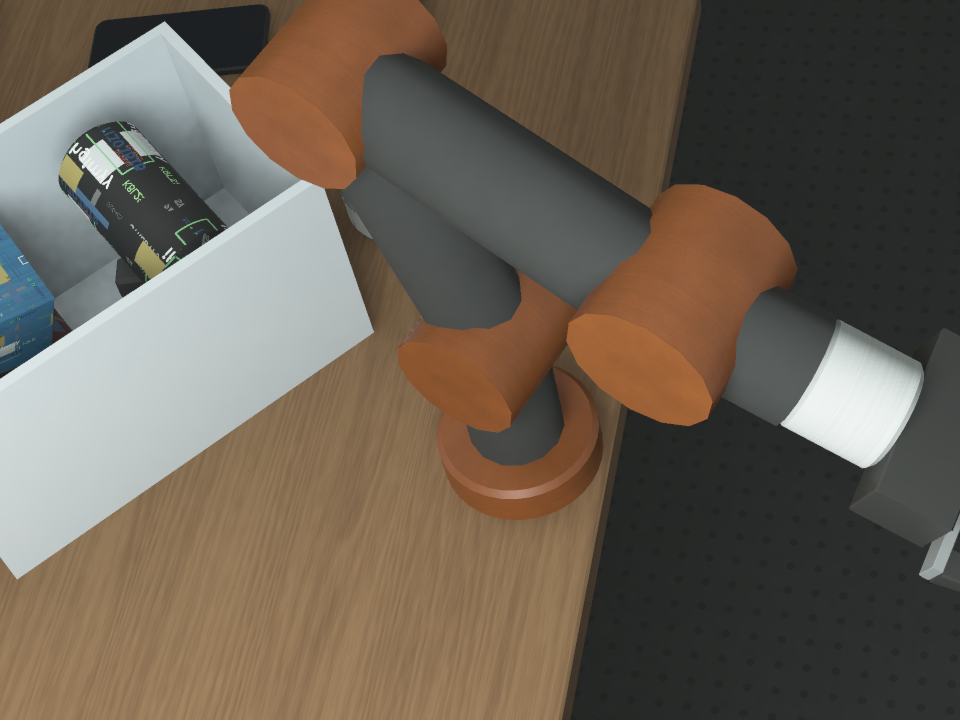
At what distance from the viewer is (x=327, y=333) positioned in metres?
1.320

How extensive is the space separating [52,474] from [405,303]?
0.284m

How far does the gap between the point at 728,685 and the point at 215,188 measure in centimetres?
74.2

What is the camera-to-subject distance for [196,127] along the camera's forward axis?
1393 mm

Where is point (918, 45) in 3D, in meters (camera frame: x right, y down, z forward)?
(0.527, -0.378, 2.271)

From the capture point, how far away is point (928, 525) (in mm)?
924

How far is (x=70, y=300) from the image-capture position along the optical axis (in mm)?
1410

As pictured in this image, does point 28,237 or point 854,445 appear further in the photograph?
point 28,237

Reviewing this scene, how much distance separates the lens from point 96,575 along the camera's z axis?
1272 mm

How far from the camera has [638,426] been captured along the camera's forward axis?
202.4 cm

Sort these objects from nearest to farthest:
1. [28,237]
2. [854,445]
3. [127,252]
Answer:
[854,445]
[127,252]
[28,237]

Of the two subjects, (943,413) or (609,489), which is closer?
(943,413)

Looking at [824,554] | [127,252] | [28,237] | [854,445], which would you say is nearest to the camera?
[854,445]

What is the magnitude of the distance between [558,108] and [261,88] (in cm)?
49.5

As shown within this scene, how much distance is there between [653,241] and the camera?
92.8 cm

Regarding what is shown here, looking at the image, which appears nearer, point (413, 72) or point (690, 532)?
point (413, 72)

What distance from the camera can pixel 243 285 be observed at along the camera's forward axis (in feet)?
4.048

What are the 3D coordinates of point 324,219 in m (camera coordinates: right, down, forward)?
(-0.102, -0.092, 1.242)

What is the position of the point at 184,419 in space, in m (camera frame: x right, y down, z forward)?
(-0.200, 0.040, 1.283)

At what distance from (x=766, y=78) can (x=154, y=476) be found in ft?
3.957

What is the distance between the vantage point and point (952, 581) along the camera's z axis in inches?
36.32

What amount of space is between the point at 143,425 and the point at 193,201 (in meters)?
0.153

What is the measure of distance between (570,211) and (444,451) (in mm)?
337
